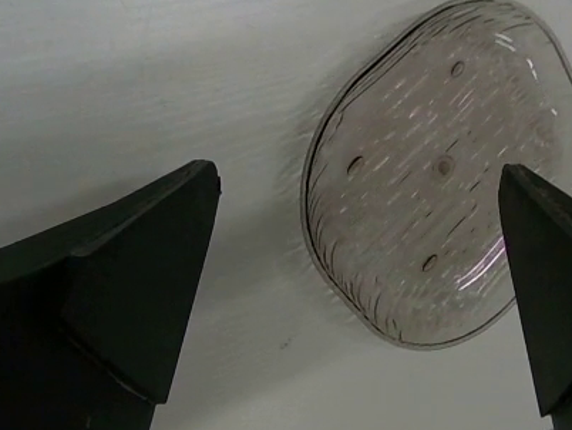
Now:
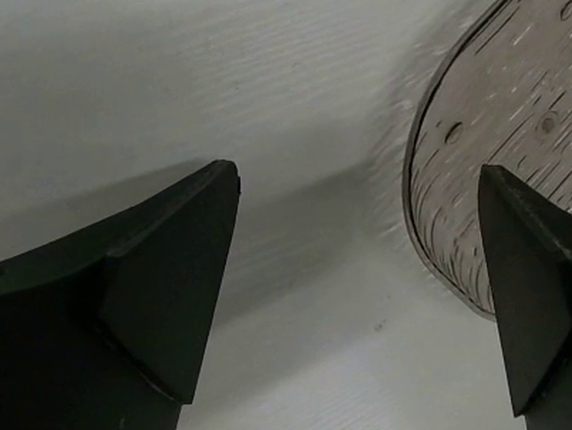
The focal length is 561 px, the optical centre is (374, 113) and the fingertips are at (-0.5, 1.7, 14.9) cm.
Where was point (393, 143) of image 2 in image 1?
[298, 171]
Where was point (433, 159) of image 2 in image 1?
[334, 188]
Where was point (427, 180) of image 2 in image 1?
[328, 206]
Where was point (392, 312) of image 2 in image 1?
[296, 332]
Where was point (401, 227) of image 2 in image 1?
[303, 249]
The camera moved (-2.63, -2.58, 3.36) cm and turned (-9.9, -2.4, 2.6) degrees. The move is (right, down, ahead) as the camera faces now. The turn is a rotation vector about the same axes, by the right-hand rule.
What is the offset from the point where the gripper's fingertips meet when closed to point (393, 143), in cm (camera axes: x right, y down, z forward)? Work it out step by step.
Match in image 1: (298, 171)
Lens distortion: small
With the camera's turn undone = (298, 171) rotated by (9.9, 2.4, -2.6) degrees = (323, 77)
Disparity in x = 323 - 393 = -70 px
Pixels from centre = 323 - 374 = -51 px
Depth = (focal length * move right - pixels from centre * move ahead) / disparity = (561 * (-2.63) - (-51) * 3.36) / (-70) = (-1475.43 - (-171.36)) / (-70) = -1304.07 / (-70) = 18.6 cm
Right of the camera = (x - centre x) * depth / focal length = (393 - 374) * 18.6 / 561 = 0.6 cm
Down from the camera = (y - centre y) * depth / focal length = (143 - 113) * 18.6 / 561 = 1.0 cm
From the fingertips = (right, down, depth) - fingertips = (0.6, 1.0, 18.6) - (-0.5, 1.7, 14.9) = (1.1, -0.7, 3.7) cm
Between the fingers? no
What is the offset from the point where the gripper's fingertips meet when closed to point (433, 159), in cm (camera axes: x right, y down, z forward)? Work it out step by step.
Match in image 1: (334, 188)
Lens distortion: small
With the camera's turn undone = (334, 188) rotated by (9.9, 2.4, -2.6) degrees = (359, 92)
Disparity in x = 359 - 433 = -74 px
Pixels from centre = 359 - 374 = -15 px
Depth = (focal length * move right - pixels from centre * move ahead) / disparity = (561 * (-2.63) - (-15) * 3.36) / (-74) = (-1475.43 - (-50.4)) / (-74) = -1425.03 / (-74) = 19.3 cm
Right of the camera = (x - centre x) * depth / focal length = (433 - 374) * 19.3 / 561 = 2.0 cm
Down from the camera = (y - centre y) * depth / focal length = (159 - 113) * 19.3 / 561 = 1.6 cm
From the fingertips = (right, down, depth) - fingertips = (2.0, 1.6, 19.3) - (-0.5, 1.7, 14.9) = (2.5, -0.1, 4.4) cm
Between the fingers? no
